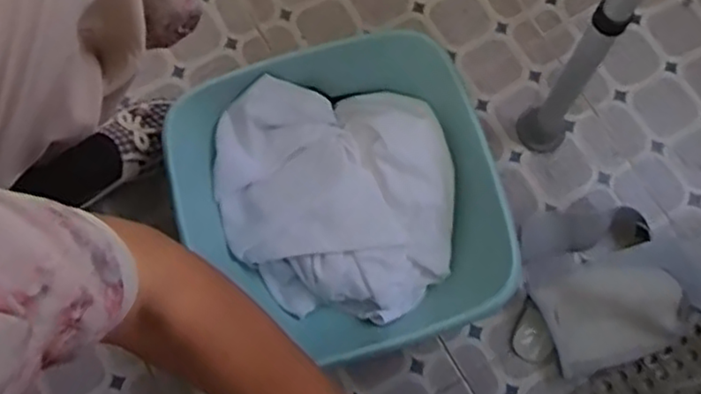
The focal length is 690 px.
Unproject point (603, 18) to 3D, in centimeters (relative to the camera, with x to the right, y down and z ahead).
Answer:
(22.5, -15.8, 61.5)

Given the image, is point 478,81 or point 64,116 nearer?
point 64,116

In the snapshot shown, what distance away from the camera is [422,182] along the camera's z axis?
0.762 metres

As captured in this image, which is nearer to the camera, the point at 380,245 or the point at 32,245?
the point at 32,245

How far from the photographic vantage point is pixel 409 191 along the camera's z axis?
2.497 ft

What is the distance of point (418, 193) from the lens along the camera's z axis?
2.504 feet

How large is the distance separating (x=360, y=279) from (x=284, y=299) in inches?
3.89

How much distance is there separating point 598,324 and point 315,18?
19.59 inches

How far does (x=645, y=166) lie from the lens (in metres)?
0.824

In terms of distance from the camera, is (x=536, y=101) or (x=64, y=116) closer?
(x=64, y=116)

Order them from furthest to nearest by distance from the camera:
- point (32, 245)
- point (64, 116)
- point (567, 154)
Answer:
point (567, 154)
point (64, 116)
point (32, 245)

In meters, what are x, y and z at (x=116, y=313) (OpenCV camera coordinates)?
(-0.119, 0.059, 0.352)

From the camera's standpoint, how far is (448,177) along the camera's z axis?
0.763 metres

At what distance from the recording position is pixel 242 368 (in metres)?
0.441

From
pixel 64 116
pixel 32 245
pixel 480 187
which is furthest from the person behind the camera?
pixel 480 187

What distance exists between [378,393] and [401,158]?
26.5cm

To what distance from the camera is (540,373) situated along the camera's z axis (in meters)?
0.782

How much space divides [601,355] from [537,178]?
212 mm

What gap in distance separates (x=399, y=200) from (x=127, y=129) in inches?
12.37

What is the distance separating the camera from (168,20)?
598mm

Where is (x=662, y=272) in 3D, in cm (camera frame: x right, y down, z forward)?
(33.3, 8.1, 73.8)

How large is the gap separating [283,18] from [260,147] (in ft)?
0.639

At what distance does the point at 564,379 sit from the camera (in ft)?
2.463
